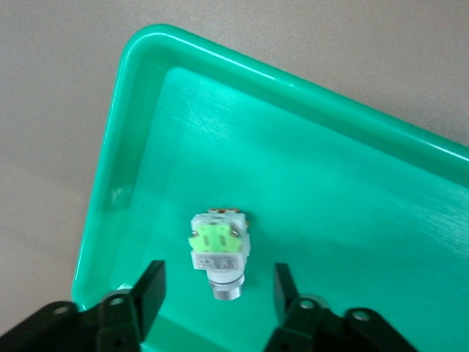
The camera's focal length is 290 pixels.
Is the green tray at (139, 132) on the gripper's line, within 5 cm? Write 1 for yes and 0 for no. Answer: 0
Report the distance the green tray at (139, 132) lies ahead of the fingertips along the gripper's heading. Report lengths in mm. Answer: 49 mm.
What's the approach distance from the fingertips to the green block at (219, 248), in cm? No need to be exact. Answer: 3 cm.
